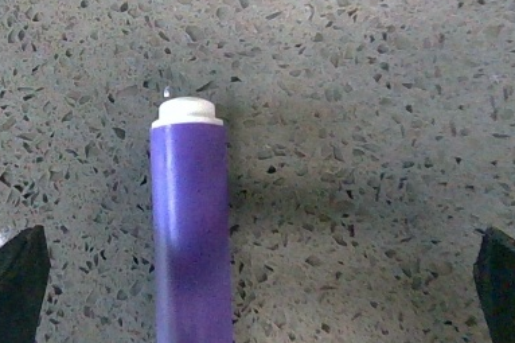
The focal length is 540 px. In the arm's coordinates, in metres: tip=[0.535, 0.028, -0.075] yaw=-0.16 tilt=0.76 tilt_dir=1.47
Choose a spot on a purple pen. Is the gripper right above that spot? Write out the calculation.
Purple pen: pixel (188, 139)
Going straight down, the gripper lands at: (252, 252)
Gap right in the picture ≈ -0.013 m
Gap up in the picture ≈ 0.021 m
Picture right, in the arm's axes = (cos(yaw), sin(yaw)) = (cos(-0.16), sin(-0.16)) = (0.987, -0.159)
Picture up, in the arm's axes = (-sin(yaw), cos(yaw)) = (0.159, 0.987)
Move = gap right × picture right + gap up × picture up = -0.013 × (0.987, -0.159) + 0.021 × (0.159, 0.987) = (-0.009, 0.023) m
New position = tip + move = (0.535, 0.028) + (-0.009, 0.023) = (0.526, 0.051) m
Distance to move = √((-0.009)² + 0.023²) = 0.025 m
Lined up (within 0.02 m)? 0.025 ≥ 0.02, so no
